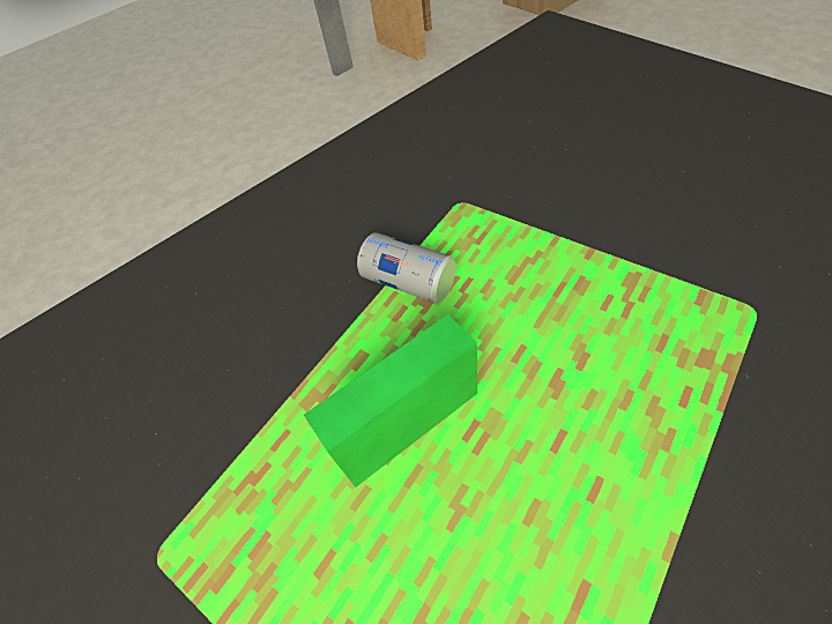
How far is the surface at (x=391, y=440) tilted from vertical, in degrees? 0
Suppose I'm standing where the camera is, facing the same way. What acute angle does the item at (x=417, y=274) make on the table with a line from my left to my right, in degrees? 28
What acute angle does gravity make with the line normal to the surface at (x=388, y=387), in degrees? 0
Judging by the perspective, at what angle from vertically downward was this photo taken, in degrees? 36
